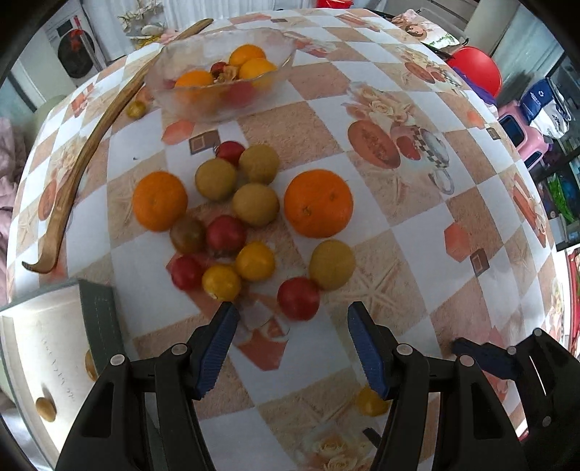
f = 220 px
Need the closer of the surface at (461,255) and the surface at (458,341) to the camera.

The surface at (458,341)

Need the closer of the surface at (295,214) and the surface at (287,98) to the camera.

The surface at (295,214)

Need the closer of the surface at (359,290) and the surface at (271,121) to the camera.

The surface at (359,290)

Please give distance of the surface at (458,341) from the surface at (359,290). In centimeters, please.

9.3 centimeters

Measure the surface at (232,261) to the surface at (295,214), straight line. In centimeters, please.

4.5 centimeters

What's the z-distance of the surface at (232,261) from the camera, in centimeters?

12.5 centimeters

